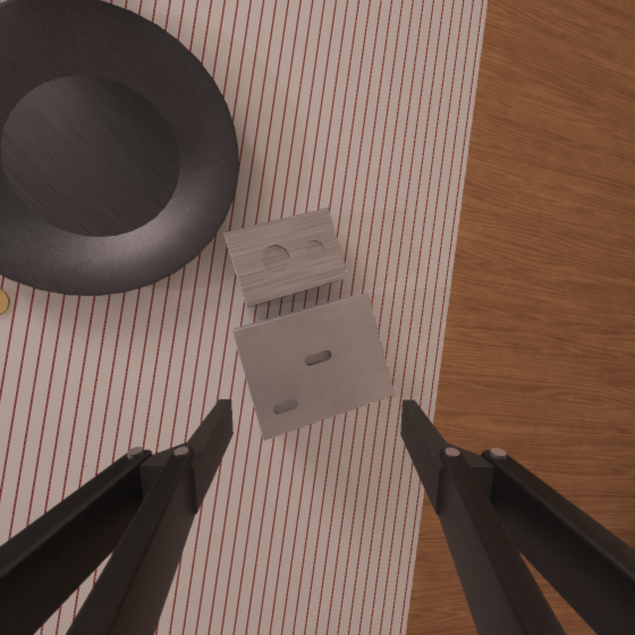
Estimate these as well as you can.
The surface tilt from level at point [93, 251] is 21 deg.
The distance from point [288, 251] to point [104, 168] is 14 cm.
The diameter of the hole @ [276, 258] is 2 cm.
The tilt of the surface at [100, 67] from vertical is 68 deg.
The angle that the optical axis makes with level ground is 78 deg.
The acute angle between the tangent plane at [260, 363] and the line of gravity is 90 deg.
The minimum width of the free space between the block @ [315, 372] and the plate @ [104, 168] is 6 cm.
